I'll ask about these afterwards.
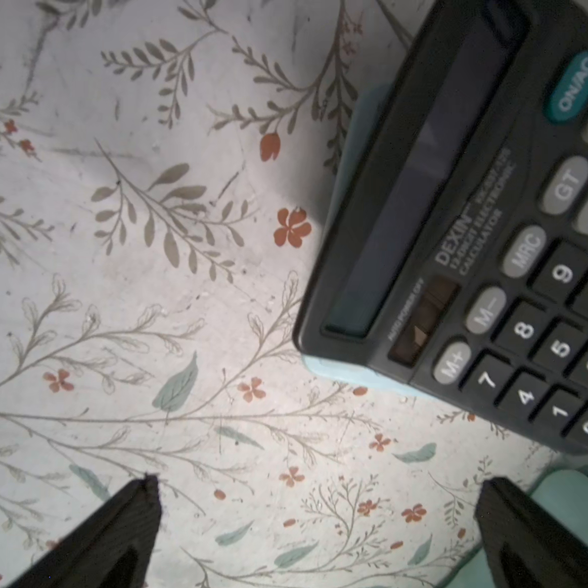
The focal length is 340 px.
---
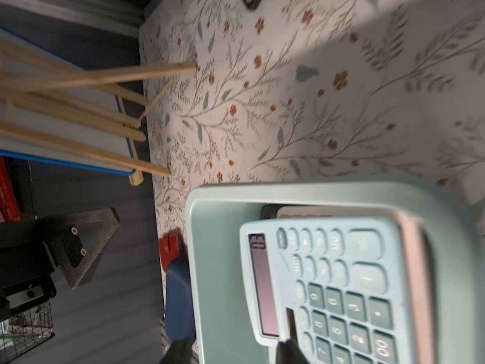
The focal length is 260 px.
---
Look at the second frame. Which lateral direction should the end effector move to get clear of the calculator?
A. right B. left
B
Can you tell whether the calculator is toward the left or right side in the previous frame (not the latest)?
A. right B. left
A
